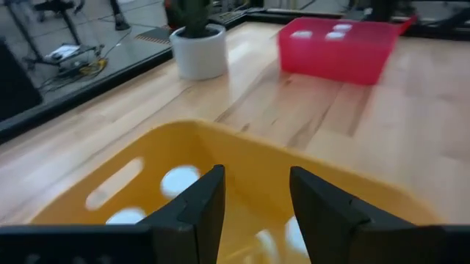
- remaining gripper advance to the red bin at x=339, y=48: 29.4 cm.
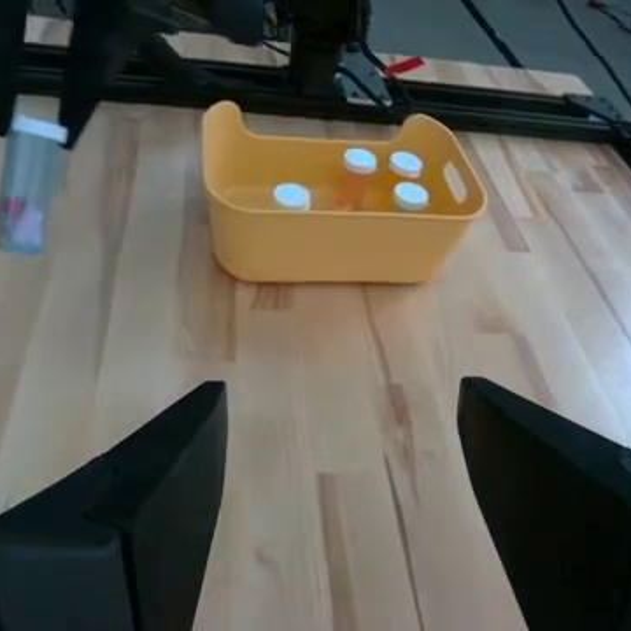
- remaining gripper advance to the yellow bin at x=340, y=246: 29.1 cm.
